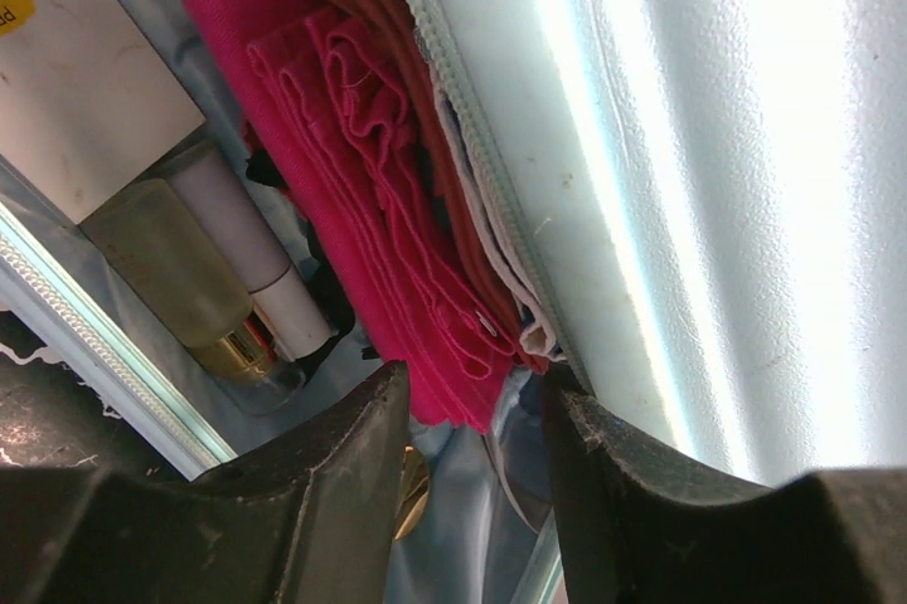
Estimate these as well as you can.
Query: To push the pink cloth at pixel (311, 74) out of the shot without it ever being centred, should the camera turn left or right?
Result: right
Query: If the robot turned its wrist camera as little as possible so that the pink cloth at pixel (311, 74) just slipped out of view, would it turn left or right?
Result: right
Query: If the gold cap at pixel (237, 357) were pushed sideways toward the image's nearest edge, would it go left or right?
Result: left
